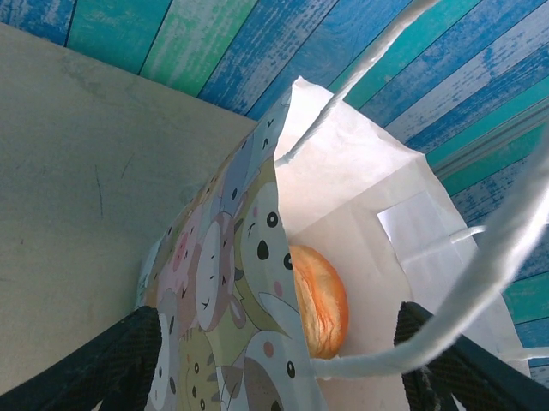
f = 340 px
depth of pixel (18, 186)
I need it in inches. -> 12.4 in.
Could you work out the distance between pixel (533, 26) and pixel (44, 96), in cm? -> 73.3 cm.
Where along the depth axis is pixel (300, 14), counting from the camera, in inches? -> 18.3 in.
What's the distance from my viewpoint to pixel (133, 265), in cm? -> 34.6 cm.
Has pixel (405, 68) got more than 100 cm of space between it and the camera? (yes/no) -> No.
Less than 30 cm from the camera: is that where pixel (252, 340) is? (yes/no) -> Yes.
